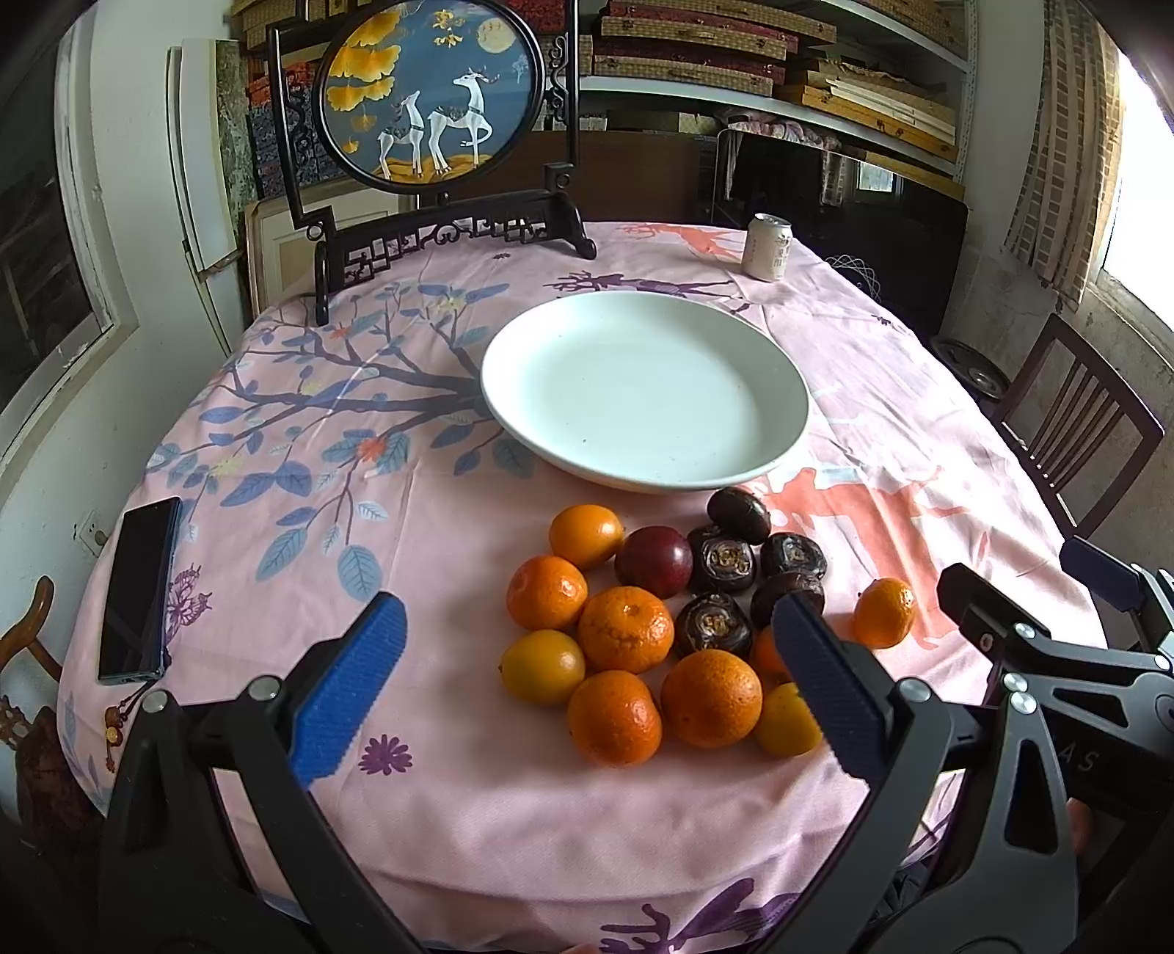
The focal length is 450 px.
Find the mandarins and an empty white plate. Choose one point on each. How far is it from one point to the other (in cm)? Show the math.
Mandarins: pixel (624, 629), depth ≈ 19.2 cm
Empty white plate: pixel (795, 410), depth ≈ 31.8 cm
Gap across the image ≈ 18.3 cm
Depth gap = 31.8 − 19.2 = 12.6 cm
Total distance = √(gap across the image² + depth gap²) = √(18.3² + 12.6²) = 22.2 cm
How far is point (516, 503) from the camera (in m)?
0.282
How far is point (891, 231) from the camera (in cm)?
105.8
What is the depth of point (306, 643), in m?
0.203
